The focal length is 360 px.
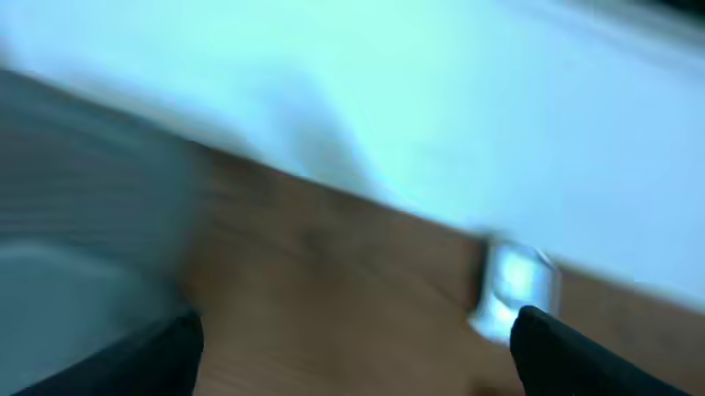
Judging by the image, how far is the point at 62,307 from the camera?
1.242 feet

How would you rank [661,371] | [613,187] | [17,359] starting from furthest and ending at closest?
[661,371] → [613,187] → [17,359]

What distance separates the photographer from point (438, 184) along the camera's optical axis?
21.00 inches

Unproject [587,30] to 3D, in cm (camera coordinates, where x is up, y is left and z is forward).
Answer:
(15.9, -21.9, 33.4)

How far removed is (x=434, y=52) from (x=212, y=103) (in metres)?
0.305

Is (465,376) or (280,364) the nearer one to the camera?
(280,364)

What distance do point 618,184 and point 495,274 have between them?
200 millimetres

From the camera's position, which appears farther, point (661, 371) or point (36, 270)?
point (661, 371)

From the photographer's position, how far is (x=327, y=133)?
0.496 metres

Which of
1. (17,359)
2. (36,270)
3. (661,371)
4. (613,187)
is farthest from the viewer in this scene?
(661,371)

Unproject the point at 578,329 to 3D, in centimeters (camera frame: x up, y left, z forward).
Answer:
(-20.7, -35.4, 56.1)

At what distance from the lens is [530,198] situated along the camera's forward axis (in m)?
0.521

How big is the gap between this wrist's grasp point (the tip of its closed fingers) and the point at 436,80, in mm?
360

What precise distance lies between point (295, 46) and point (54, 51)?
0.337m

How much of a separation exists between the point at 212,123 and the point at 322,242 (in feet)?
0.781

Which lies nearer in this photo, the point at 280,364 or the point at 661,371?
the point at 280,364

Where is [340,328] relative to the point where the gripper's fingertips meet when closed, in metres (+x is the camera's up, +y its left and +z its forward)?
(-0.139, 0.018, 0.382)

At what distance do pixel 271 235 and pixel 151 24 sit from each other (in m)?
0.302

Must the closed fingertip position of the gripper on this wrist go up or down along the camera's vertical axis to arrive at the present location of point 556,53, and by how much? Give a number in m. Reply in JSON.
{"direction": "up", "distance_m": 0.179}

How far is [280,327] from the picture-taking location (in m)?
0.459

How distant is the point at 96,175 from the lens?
1.661ft

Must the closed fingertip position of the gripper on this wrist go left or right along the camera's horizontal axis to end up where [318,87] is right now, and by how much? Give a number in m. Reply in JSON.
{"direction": "left", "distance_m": 0.043}

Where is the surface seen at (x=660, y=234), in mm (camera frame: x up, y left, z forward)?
(-54, -459, 532)

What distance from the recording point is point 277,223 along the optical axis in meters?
0.536

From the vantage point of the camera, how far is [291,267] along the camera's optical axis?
505 mm

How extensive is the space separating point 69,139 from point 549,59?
645 mm

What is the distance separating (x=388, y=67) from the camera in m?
0.398
